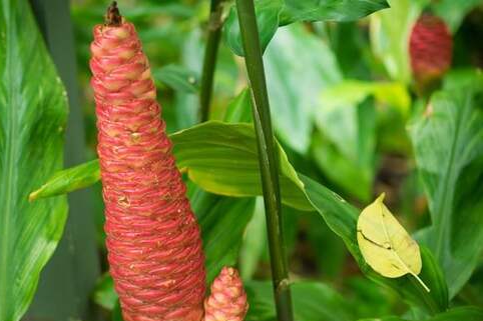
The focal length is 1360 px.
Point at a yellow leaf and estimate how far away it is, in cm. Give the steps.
Pixel: (387, 243)
Endpoints: (364, 209), (427, 291)
Size in pixels = sqrt((427 - 364)^2 + (291 - 209)^2) = 103 px
Real size ≈ 7.9 cm
Distance = focal length * real size / size in pixels = 1360 * 7.9 / 103 = 104.3 cm
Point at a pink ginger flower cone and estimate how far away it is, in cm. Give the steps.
Pixel: (430, 49)
Endpoints: (428, 82), (431, 15)
Size in pixels = sqrt((431 - 428)^2 + (82 - 15)^2) = 67 px
Real size ≈ 7.3 cm
Distance = focal length * real size / size in pixels = 1360 * 7.3 / 67 = 148.2 cm
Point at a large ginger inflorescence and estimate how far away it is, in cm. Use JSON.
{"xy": [144, 198], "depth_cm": 100.9}
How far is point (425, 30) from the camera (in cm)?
146.7
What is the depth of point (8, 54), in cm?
124.0
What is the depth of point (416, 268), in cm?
105.9
